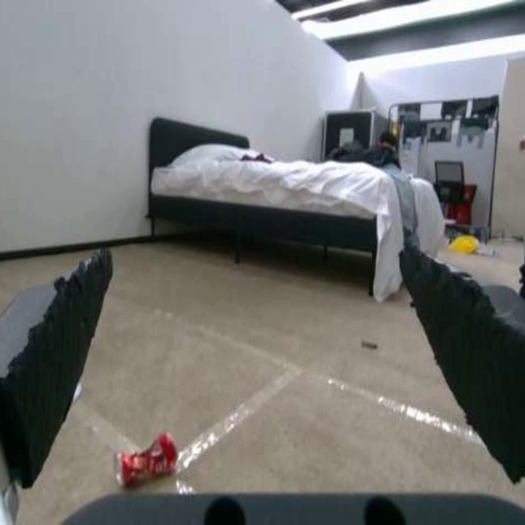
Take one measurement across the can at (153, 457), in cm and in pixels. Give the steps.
Real size ≈ 12.0 cm
Opposite edges: (117, 470), (177, 450)
Apparent size = √((177 - 117)² + (470 - 450)²) = 63 px
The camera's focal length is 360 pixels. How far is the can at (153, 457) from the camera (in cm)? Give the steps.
Distance from the camera = focal length × real size / apparent size = 360 × 12.0 / 63 = 68.6 cm
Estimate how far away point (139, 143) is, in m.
3.032
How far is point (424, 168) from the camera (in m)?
5.418
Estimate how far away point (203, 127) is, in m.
3.588
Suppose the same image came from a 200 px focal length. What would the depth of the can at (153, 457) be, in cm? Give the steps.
Distance from the camera = focal length × real size / apparent size = 200 × 12.0 / 63 = 38.1 cm
